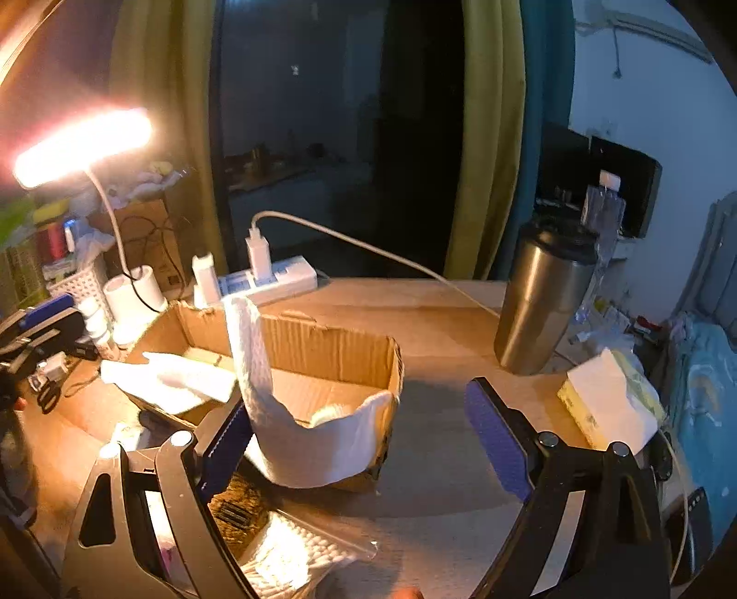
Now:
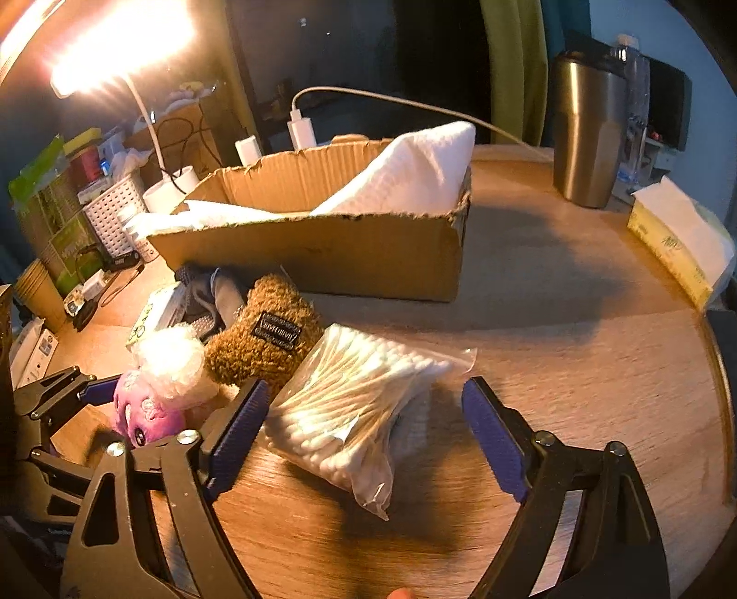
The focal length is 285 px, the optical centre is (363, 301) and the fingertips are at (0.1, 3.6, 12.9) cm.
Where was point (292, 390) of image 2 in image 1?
[247, 558]
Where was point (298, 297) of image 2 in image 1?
[248, 489]
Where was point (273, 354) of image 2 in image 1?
[233, 532]
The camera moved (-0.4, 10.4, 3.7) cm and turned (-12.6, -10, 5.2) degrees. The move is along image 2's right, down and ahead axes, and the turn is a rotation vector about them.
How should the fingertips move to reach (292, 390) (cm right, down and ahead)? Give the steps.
Match in image 1: (247, 558)
Lens distortion: too large to triangulate
Depth ≈ 12.0 cm
Right of the camera ≈ -3.2 cm
Down from the camera ≈ 4.0 cm
Offset = (right, down, depth) − fingertips = (-3.2, 4.0, 12.0) − (0.1, 3.6, 12.9) = (-3.3, 0.4, -0.9) cm
Is that point where the fingertips would close? maybe
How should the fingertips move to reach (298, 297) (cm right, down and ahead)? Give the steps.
Match in image 1: (248, 489)
Lens distortion: too large to triangulate
Depth ≈ 16.4 cm
Right of the camera = (x − centre x) × depth ÷ focal length = (298 − 363) × 16.4 ÷ 285 = -3.7 cm
Down from the camera = (y − centre y) × depth ÷ focal length = (297 − 301) × 16.4 ÷ 285 = -0.2 cm
Offset = (right, down, depth) − fingertips = (-3.7, -0.2, 16.4) − (0.1, 3.6, 12.9) = (-3.8, -3.8, 3.5) cm
Is that point where the fingertips would close? no
